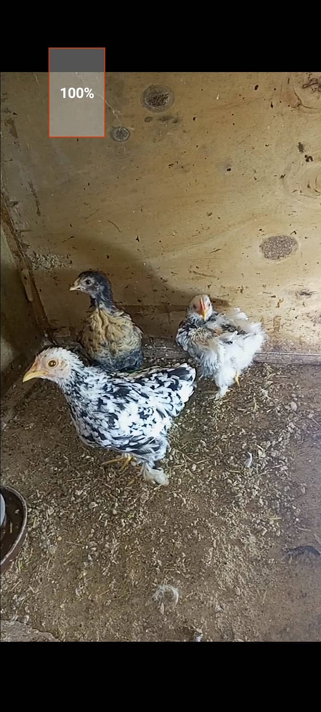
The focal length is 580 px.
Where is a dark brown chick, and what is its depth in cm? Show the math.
Location: (108, 327)
Edge pixels: (86, 272), (124, 370)
Size in the image = √((124 − 86)² + (370 − 272)²) = 105 px
Real size ≈ 15.7 cm
Distance from the camera = focal length × real size ÷ size in the image = 580 × 15.7 ÷ 105 = 86.7 cm
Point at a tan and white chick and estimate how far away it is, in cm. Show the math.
Location: (220, 341)
Edge pixels: (190, 304), (243, 370)
Size in the image = √((243 − 190)² + (370 − 304)²) = 85 px
Real size ≈ 12.9 cm
Distance from the camera = focal length × real size ÷ size in the image = 580 × 12.9 ÷ 85 = 88.0 cm
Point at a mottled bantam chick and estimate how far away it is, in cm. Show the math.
Location: (119, 404)
Edge pixels: (34, 365), (169, 427)
Size in the image = √((169 − 34)² + (427 − 365)²) = 149 px
Real size ≈ 19.5 cm
Distance from the camera = focal length × real size ÷ size in the image = 580 × 19.5 ÷ 149 = 75.9 cm
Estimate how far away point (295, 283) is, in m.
0.857
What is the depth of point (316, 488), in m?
0.775
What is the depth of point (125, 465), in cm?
84.5
